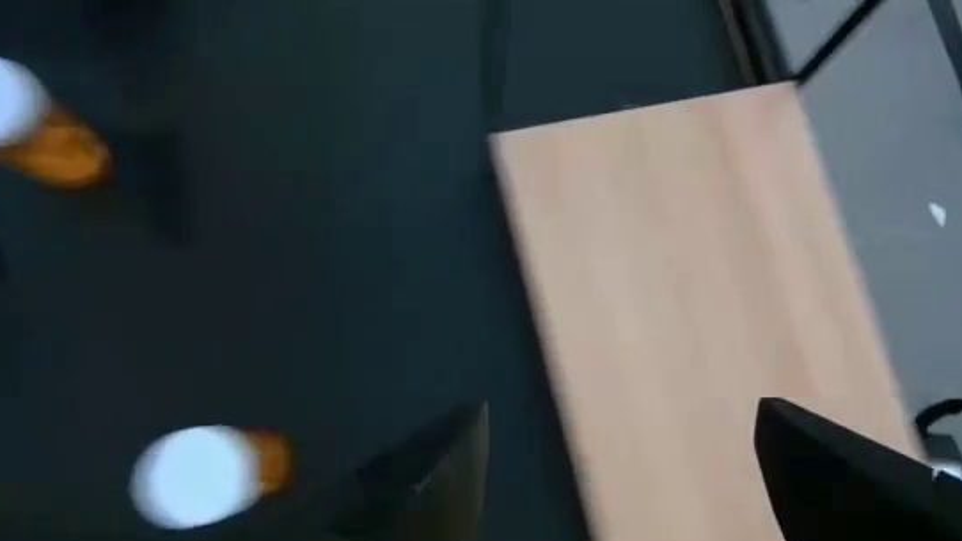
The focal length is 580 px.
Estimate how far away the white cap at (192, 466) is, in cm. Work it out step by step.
Actual size ≈ 4.4 cm
Edges: (185, 430), (204, 524)
Apparent size = √((204 - 185)² + (524 - 430)²) = 96 px
Distance = focal length · actual size / apparent size = 580 · 4.4 / 96 = 26.6 cm
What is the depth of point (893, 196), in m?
1.396
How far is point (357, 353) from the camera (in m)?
0.346
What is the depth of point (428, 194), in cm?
36.9
